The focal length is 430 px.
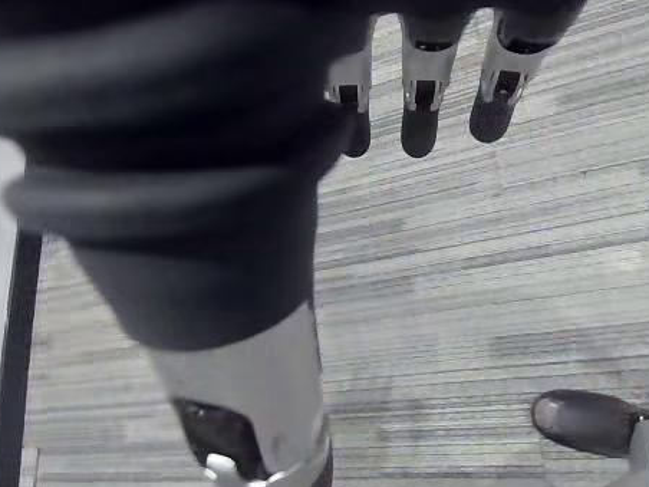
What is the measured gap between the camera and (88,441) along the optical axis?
88.1 centimetres

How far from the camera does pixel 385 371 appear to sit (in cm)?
63.8

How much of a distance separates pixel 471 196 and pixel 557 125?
0.521ft

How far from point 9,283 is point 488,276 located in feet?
3.24

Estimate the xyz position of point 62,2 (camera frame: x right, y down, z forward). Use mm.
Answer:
(-22, -21, 39)

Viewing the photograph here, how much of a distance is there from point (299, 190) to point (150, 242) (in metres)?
0.02

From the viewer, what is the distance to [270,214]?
0.05 m

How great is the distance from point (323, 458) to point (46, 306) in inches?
47.39

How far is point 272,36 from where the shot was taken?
43mm

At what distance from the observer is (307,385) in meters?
0.06

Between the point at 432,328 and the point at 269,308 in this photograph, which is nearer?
the point at 269,308

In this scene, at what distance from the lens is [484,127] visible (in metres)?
0.17

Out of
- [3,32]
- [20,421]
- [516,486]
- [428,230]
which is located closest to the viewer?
[3,32]

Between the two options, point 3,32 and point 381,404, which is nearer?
point 3,32

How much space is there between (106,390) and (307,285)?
3.234 ft

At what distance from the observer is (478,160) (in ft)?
2.17

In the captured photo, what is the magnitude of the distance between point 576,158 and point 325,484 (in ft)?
2.14

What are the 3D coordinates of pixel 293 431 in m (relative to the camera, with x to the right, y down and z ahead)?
(-0.005, 0.028, 0.064)

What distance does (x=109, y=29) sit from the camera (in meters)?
0.04

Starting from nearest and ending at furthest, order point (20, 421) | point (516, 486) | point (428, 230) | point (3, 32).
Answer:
point (3, 32) → point (516, 486) → point (428, 230) → point (20, 421)

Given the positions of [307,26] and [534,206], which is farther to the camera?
[534,206]

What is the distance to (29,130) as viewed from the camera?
4.5 centimetres

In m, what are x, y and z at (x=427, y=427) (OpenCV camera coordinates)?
(0.143, 0.256, 0.591)
